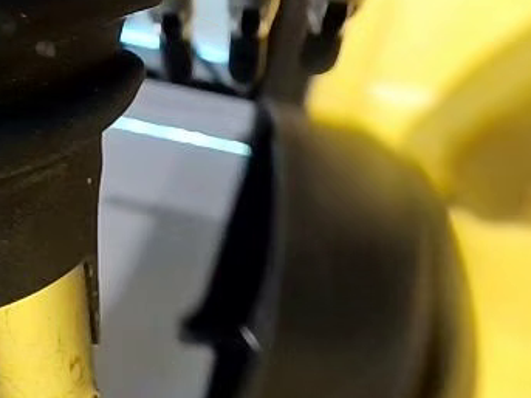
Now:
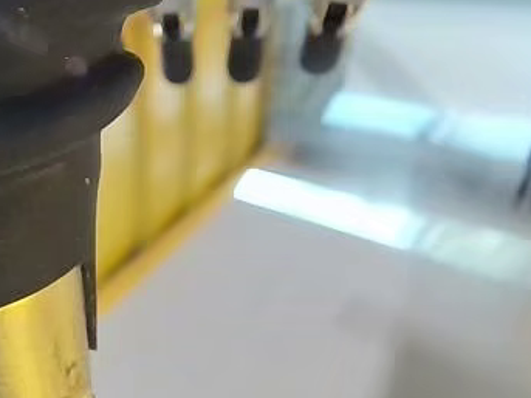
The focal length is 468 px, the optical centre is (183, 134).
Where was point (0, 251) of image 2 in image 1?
on the gripper
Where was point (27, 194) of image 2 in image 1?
on the gripper
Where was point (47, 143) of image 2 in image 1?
on the gripper
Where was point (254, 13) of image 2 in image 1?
on the gripper
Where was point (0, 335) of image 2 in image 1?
on the gripper
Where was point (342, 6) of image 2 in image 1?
on the gripper
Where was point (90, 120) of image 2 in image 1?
on the gripper
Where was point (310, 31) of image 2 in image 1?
on the gripper
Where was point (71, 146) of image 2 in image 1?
on the gripper
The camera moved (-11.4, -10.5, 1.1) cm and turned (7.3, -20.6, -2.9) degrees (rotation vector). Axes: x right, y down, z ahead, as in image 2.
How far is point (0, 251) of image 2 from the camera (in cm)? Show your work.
In image 1: it moves with the camera, so can't triangulate
Depth ≈ 6.3 cm
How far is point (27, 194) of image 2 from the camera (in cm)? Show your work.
In image 1: it moves with the camera, so can't triangulate
Depth ≈ 6.2 cm
